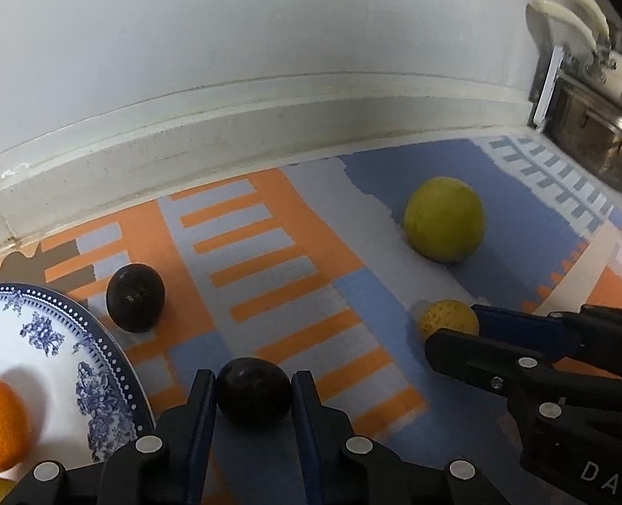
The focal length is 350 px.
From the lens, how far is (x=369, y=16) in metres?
0.24

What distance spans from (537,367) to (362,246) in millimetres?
121

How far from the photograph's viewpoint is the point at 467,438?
119 mm

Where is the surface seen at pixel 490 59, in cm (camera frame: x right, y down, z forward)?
(24.9, -26.0, 36.3)

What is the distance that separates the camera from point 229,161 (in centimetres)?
24.4

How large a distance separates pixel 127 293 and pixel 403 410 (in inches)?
4.93

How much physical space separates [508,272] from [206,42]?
244 millimetres

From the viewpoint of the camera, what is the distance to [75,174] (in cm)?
17.9

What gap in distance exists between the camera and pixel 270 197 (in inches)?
8.54

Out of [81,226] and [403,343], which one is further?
[81,226]

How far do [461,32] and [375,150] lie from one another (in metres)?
0.21

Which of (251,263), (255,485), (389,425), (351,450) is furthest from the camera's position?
(251,263)

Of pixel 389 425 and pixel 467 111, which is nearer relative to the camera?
pixel 389 425

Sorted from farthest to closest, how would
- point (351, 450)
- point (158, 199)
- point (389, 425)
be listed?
point (158, 199), point (389, 425), point (351, 450)

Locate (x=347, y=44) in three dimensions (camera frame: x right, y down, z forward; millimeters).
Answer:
(38, -175, 252)

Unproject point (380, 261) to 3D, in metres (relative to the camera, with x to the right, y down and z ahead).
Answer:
(0.039, 0.004, 0.189)

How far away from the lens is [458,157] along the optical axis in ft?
1.01

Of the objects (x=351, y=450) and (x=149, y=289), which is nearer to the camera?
(x=351, y=450)

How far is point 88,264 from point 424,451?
189mm

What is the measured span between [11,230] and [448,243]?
271 mm

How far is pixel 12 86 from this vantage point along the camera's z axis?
0.13m

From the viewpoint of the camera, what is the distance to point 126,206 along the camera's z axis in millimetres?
200

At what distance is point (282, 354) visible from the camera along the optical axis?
14.0 cm
